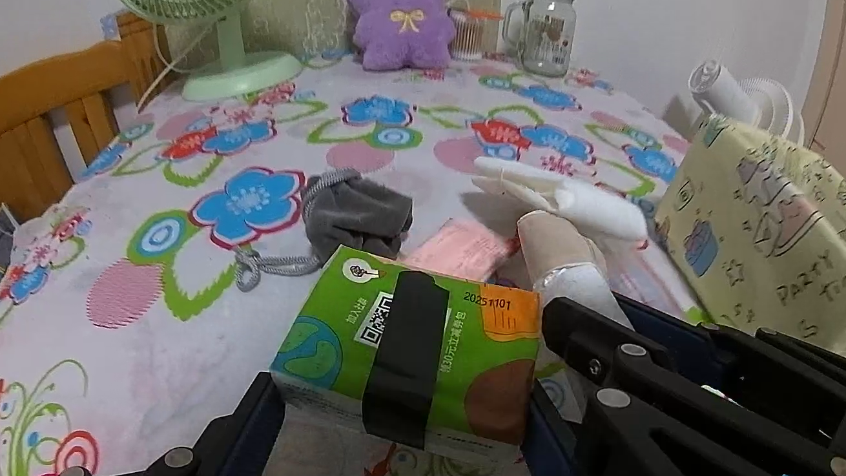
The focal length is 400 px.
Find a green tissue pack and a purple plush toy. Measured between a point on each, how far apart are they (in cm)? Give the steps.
Green tissue pack: pixel (424, 341), depth ≈ 11.3 cm
Purple plush toy: pixel (401, 9), depth ≈ 43.6 cm
Gap in the image plane ≈ 36.7 cm
Depth gap = 43.6 - 11.3 = 32.3 cm
Distance = √(gap in the image plane² + depth gap²) = √(36.7² + 32.3²) = 48.9 cm
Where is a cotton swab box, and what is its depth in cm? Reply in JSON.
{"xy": [468, 30], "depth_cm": 49.9}
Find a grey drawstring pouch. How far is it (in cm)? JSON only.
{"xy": [354, 211], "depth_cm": 20.0}
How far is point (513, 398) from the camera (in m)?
0.101
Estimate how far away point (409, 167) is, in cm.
29.1
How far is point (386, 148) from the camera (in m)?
0.313
